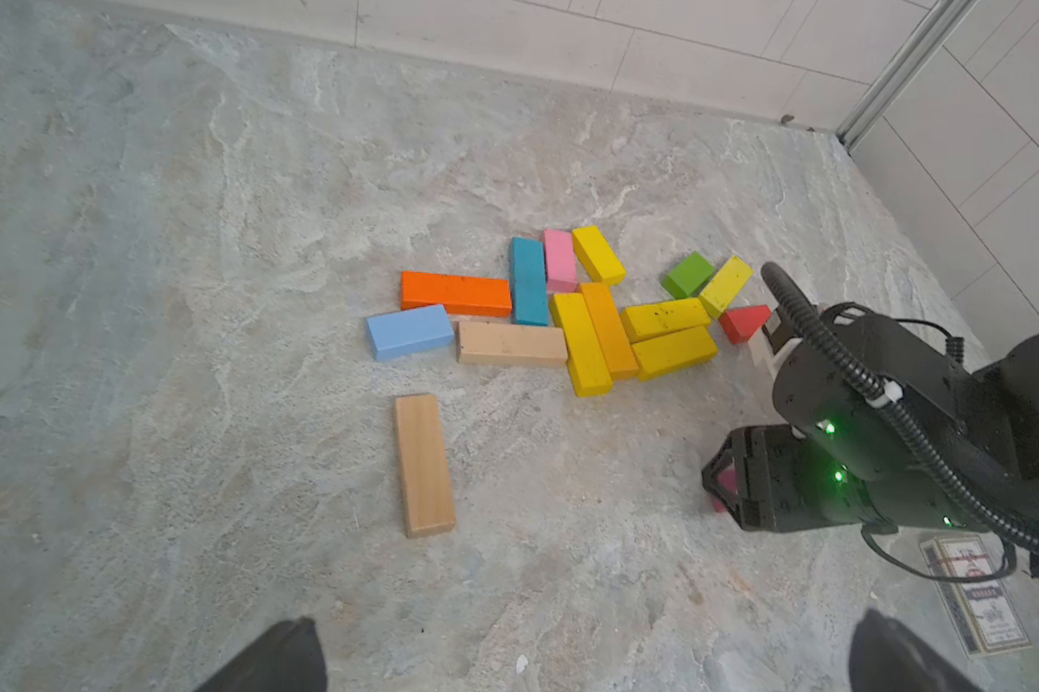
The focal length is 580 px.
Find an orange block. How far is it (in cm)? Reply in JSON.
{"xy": [461, 294], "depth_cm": 46.3}
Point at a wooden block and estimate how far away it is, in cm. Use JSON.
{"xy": [426, 477], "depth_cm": 37.1}
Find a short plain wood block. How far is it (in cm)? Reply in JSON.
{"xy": [489, 340], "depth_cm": 44.9}
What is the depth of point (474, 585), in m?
0.355
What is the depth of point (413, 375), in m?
0.418
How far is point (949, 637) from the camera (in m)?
0.467
